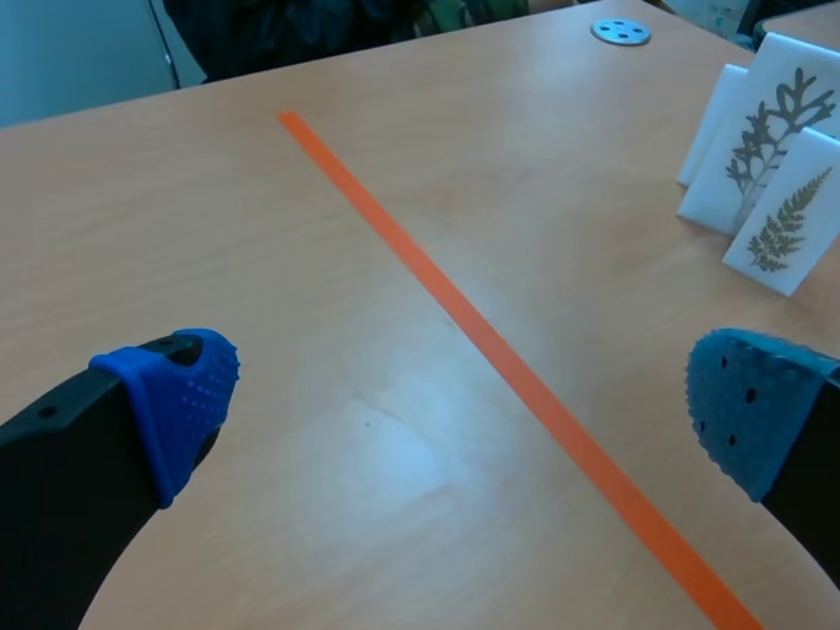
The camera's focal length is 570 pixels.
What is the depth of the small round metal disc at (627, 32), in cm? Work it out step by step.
True size ≈ 6.6 cm
Opposite edges: (593, 26), (649, 36)
Size in pixels = sqrt((649 - 593)^2 + (36 - 26)^2) = 57 px
Distance from the camera = focal length * true size / size in pixels = 570 * 6.6 / 57 = 66.0 cm
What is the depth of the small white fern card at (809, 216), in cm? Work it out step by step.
True size ≈ 5.3 cm
Opposite edges: (766, 190), (838, 233)
Size in pixels = sqrt((838 - 766)^2 + (233 - 190)^2) = 84 px
Distance from the camera = focal length * true size / size in pixels = 570 * 5.3 / 84 = 36.0 cm
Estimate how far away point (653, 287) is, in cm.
41.0
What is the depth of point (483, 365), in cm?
35.9
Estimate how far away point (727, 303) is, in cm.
40.5
